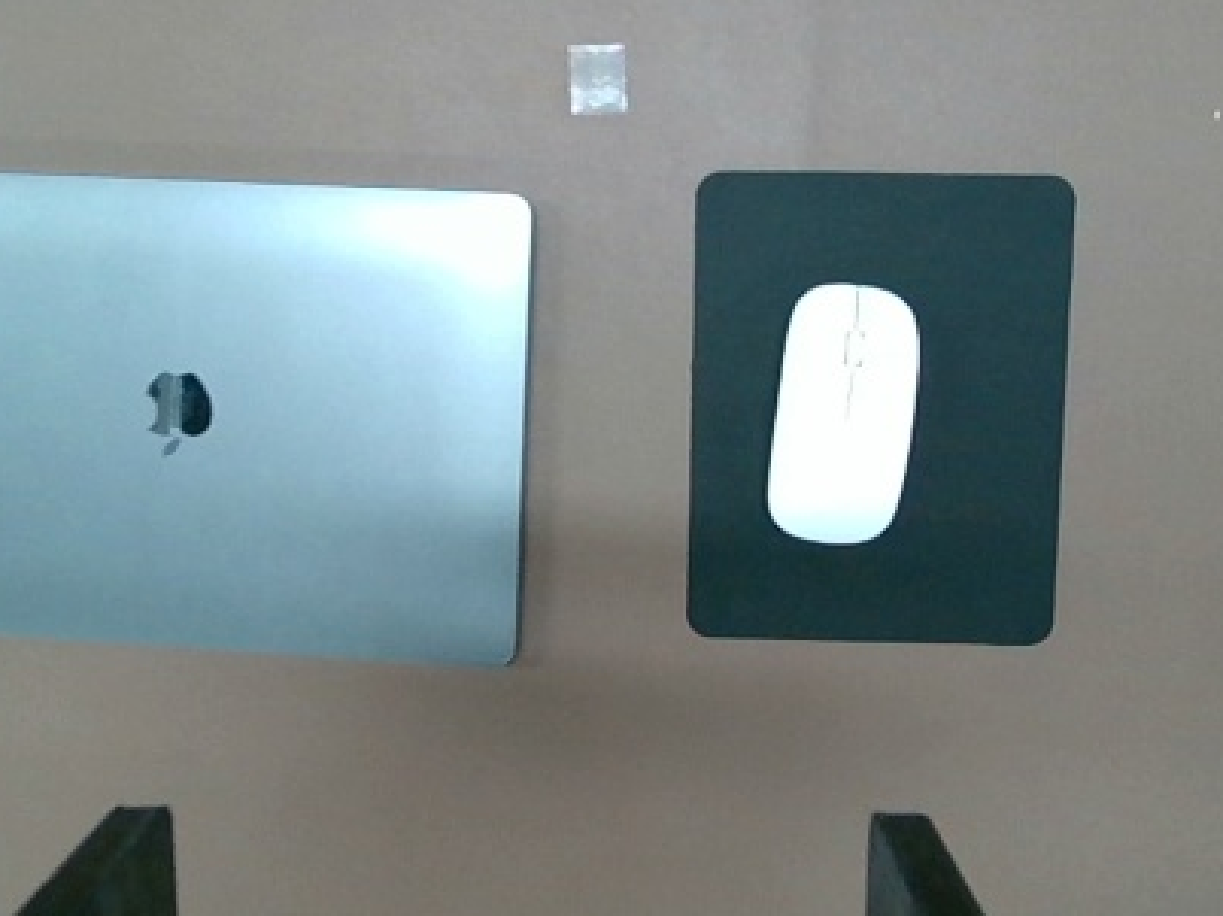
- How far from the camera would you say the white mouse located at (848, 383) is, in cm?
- ~51.7 centimeters
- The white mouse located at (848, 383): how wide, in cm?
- ~5.9 centimeters
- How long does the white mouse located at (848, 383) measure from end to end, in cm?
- ~11.5 centimeters
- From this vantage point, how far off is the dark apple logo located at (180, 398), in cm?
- ~52.4 centimeters
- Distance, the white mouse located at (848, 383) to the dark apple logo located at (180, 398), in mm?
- ~296 millimeters
